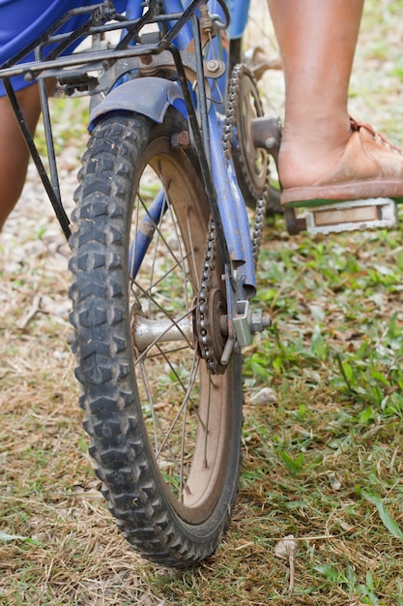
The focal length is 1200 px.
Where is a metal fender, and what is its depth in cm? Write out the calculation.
Pixel: (141, 99)
Opposite edges: (93, 107), (181, 92)
Apparent size = √((181 − 93)² + (107 − 92)²) = 89 px
True size ≈ 7.6 cm
Distance from the camera = focal length × true size ÷ apparent size = 1200 × 7.6 ÷ 89 = 102.5 cm
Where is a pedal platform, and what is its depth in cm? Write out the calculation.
Pixel: (343, 217)
Opposite edges: (286, 222), (396, 211)
Apparent size = √((396 − 286)² + (222 − 211)²) = 111 px
True size ≈ 11.3 cm
Distance from the camera = focal length × true size ÷ apparent size = 1200 × 11.3 ÷ 111 = 122.2 cm
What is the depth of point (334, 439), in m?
1.280
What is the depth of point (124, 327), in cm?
96.1
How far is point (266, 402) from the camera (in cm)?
137.0
